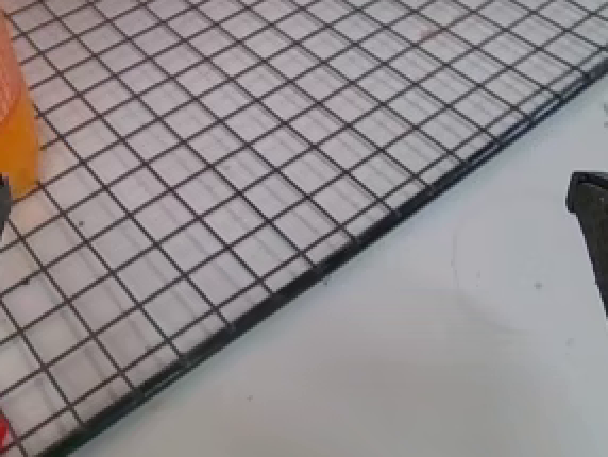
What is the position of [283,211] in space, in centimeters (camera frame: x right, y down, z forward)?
(-0.5, -0.4, 21.1)

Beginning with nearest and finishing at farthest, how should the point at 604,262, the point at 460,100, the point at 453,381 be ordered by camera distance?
the point at 604,262 < the point at 453,381 < the point at 460,100

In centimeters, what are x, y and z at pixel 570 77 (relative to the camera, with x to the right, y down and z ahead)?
(7.4, -4.3, 23.8)

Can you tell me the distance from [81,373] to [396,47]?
0.430 feet

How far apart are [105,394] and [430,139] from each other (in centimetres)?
10.6

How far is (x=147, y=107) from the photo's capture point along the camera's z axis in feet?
0.77

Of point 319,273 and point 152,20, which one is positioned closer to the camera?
point 319,273

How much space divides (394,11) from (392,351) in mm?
118

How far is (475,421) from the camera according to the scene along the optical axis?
7.09 inches

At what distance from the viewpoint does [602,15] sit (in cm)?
25.4

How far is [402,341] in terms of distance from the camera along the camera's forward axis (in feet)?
0.63

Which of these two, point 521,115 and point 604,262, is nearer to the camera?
point 604,262

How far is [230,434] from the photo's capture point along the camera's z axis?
0.587 ft

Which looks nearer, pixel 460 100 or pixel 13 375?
pixel 13 375

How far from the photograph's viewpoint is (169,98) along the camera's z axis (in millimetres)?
237

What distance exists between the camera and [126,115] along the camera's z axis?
234 millimetres

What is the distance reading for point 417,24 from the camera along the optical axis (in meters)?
0.26

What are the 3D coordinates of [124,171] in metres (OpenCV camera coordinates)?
(-0.048, -0.015, 0.221)

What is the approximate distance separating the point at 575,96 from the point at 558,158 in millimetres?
24

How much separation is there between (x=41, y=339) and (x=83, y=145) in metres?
0.06

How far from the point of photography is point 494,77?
9.41 inches

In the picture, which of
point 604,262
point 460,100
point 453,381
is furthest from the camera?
point 460,100

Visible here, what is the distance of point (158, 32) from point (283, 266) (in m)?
0.10
